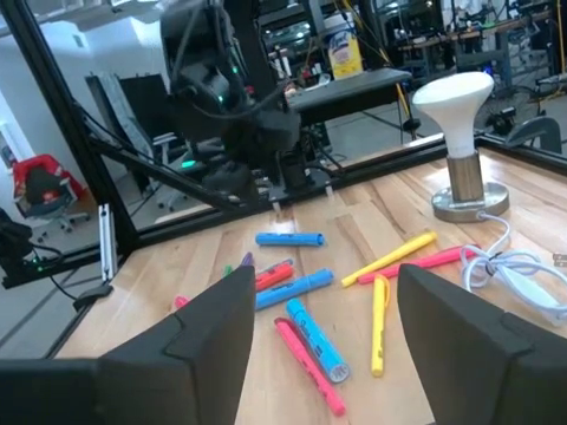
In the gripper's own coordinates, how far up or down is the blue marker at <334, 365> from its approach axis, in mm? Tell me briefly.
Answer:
Go 168 millimeters down.
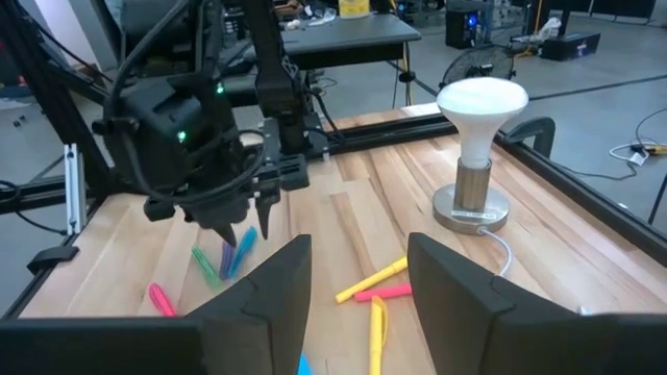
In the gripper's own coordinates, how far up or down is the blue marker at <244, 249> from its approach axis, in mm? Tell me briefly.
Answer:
Go 177 millimeters down.
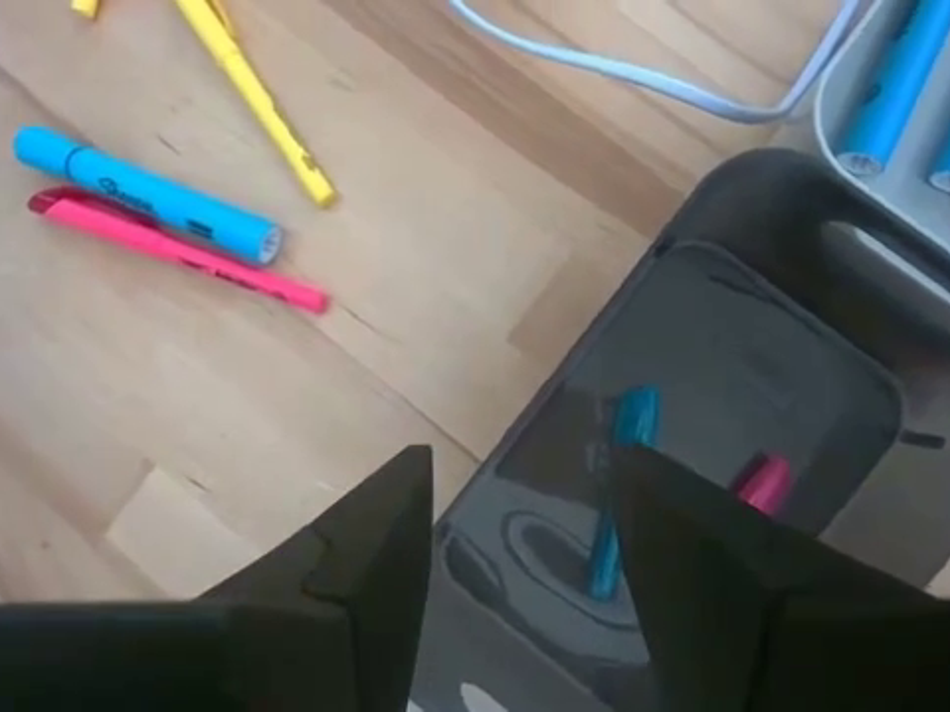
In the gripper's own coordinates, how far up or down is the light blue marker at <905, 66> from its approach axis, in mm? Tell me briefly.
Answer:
Go 76 millimeters up.
